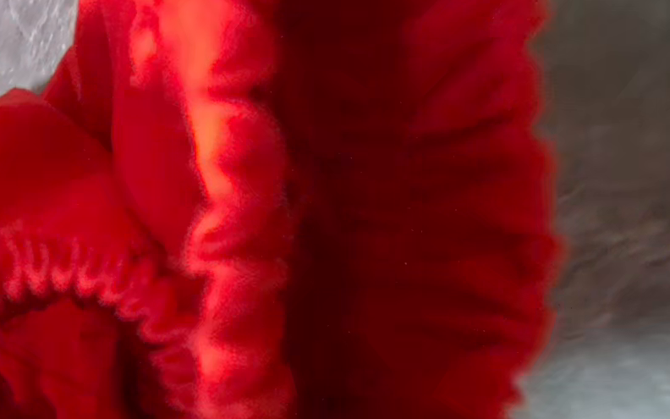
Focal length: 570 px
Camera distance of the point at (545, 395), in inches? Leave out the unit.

6.6

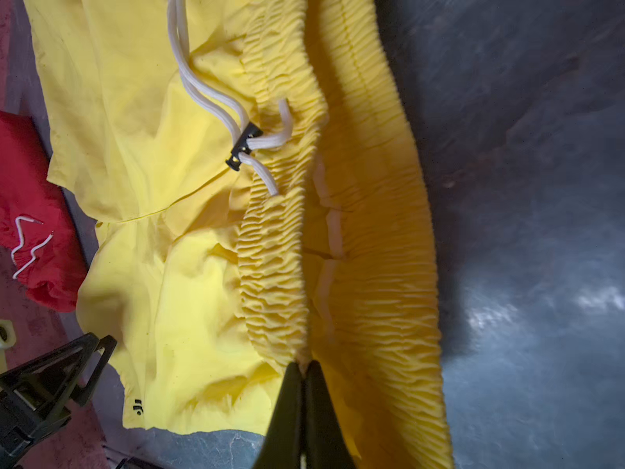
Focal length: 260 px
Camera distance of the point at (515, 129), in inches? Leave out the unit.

4.5

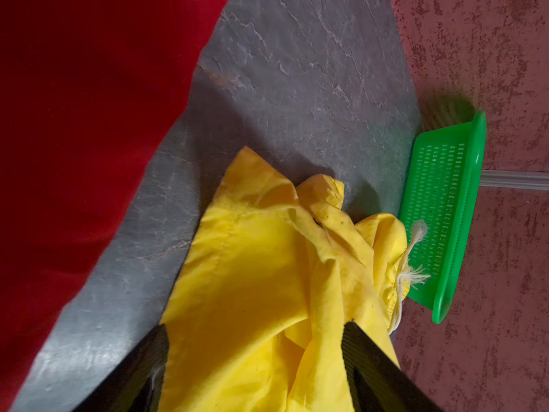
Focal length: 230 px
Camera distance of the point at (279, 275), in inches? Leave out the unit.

6.3

